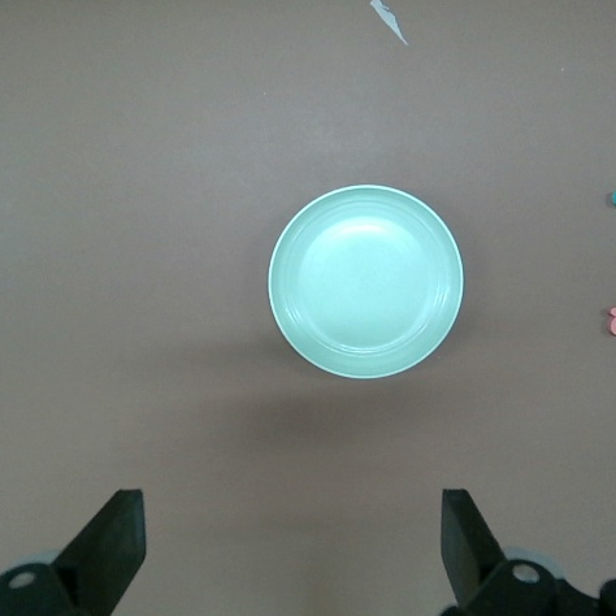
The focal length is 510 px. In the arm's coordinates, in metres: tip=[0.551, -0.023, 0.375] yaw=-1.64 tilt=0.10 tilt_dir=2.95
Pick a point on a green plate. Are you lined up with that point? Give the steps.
Green plate: pixel (365, 281)
Spot straight below the gripper: (320, 303)
Offset right in the image ≈ 0.049 m
Offset up in the image ≈ 0.022 m
Image right, in the arm's axes = (cos(yaw), sin(yaw)) = (cos(-1.64), sin(-1.64)) = (-0.069, -0.998)
Image up, in the arm's axes = (-sin(yaw), cos(yaw)) = (0.998, -0.069)
Move = offset right × image right + offset up × image up = 0.049 × (-0.069, -0.998) + 0.022 × (0.998, -0.069) = (0.019, -0.050) m
New position = tip + move = (0.551, -0.023) + (0.019, -0.050) = (0.570, -0.073) m
Distance to move = √(0.019² + (-0.050)²) = 0.053 m
Lined up (within 0.02 m)? 0.053 ≥ 0.02, so no
